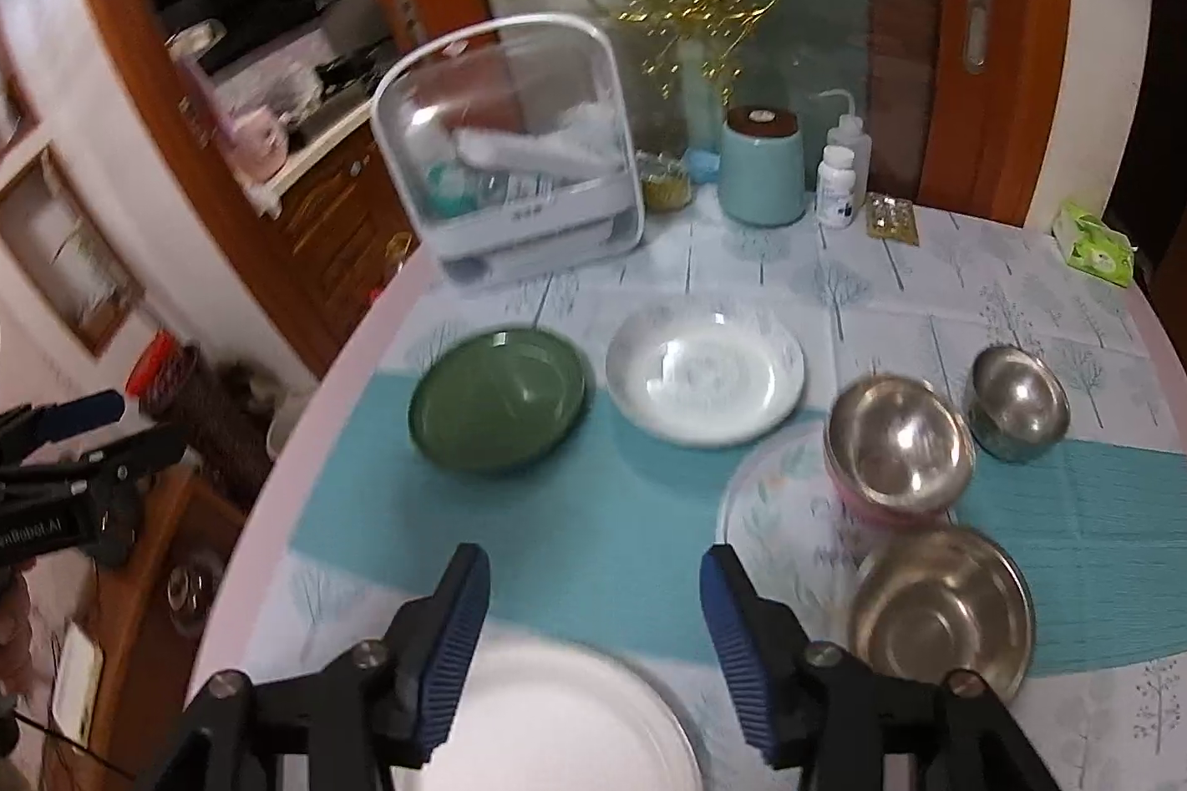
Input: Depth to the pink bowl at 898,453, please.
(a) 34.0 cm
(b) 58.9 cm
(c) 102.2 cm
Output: (a)
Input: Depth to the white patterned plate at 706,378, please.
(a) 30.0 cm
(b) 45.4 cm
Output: (b)
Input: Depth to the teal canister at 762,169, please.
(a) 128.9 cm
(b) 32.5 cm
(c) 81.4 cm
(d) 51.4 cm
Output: (d)
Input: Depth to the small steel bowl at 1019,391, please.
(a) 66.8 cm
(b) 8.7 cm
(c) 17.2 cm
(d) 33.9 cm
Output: (d)
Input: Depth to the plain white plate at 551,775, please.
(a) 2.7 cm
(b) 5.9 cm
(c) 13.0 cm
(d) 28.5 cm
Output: (d)
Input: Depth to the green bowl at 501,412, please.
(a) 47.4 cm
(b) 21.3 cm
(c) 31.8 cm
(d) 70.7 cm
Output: (a)
